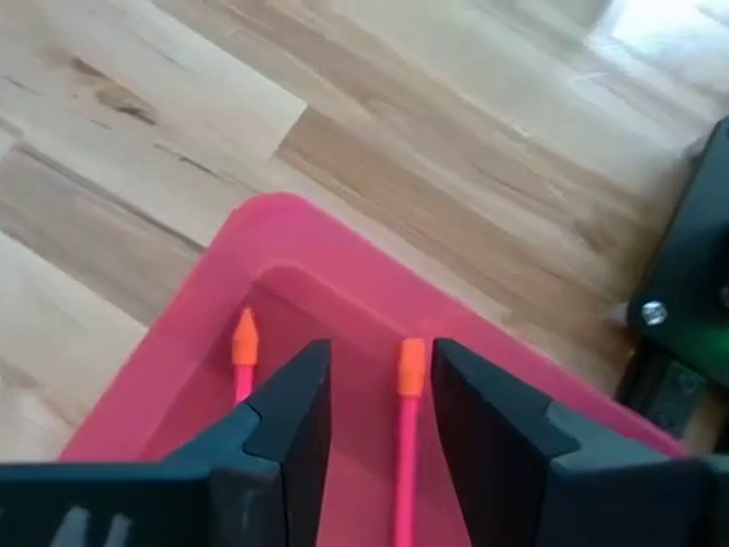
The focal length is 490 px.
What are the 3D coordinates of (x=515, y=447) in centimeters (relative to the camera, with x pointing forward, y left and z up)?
(6.9, -2.1, -2.4)

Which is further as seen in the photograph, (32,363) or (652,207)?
(652,207)

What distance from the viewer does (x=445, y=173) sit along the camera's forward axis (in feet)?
0.818

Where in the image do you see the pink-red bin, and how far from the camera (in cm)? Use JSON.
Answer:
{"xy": [227, 328], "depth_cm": 22.1}

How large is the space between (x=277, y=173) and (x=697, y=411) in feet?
0.765

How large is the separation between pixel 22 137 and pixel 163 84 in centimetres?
7.0

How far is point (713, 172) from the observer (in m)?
0.240

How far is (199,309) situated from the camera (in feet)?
0.723

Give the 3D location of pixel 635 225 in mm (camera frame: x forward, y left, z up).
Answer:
(260, -140, 25)

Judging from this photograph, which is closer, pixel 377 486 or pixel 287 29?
pixel 377 486

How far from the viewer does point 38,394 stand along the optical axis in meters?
0.204

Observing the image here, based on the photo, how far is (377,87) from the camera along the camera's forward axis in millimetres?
252

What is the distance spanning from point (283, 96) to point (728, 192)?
0.718 feet

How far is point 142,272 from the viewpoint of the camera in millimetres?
219

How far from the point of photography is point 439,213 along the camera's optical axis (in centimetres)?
24.5

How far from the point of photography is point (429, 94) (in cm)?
25.6

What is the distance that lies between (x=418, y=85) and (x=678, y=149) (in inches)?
5.73
